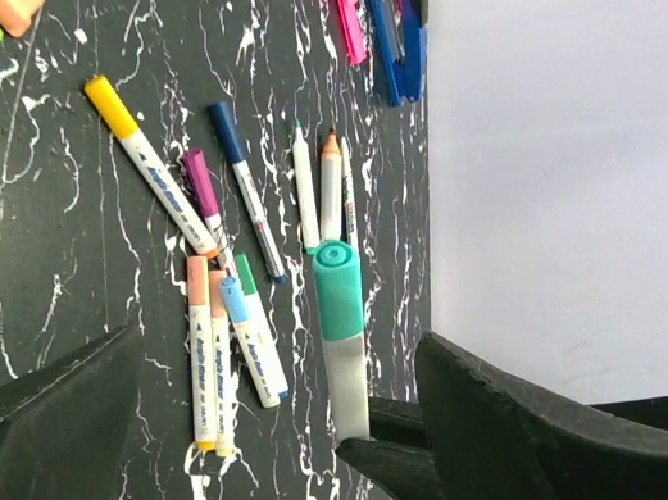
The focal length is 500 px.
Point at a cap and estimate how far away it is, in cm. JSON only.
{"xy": [192, 160], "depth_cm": 30.1}
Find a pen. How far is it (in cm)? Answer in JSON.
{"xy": [99, 87], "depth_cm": 24.5}
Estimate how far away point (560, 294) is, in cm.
70.4
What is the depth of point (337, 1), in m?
0.489
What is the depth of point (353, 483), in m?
0.525
